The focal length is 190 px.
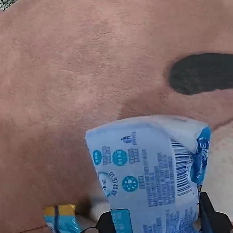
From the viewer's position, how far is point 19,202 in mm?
130

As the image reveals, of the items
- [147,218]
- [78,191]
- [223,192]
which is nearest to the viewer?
[147,218]

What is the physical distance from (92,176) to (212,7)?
0.15 m

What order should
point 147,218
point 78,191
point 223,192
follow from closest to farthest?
point 147,218
point 223,192
point 78,191

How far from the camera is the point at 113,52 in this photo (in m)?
0.12

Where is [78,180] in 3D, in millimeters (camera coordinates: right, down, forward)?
(-28, 43, 123)

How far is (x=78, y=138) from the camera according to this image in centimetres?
12.3

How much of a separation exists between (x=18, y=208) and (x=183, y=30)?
0.610 ft

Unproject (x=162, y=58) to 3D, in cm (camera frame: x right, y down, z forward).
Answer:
(2.8, -3.8, 11.4)

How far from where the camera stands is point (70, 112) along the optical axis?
0.409 ft

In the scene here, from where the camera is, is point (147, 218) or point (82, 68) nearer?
point (147, 218)

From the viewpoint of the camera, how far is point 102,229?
0.08 meters

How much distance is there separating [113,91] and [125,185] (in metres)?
0.06

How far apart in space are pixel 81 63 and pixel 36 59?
0.04 m

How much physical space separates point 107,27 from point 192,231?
139 mm

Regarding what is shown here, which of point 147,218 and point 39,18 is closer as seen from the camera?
point 147,218

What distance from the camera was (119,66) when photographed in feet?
0.39

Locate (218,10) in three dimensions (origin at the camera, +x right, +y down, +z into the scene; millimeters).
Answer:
(67, -83, 107)

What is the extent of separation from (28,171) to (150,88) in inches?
4.28

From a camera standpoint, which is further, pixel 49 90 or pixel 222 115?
pixel 49 90

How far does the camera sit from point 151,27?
0.12 metres

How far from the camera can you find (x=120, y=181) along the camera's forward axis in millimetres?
79

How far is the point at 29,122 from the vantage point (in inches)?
5.16
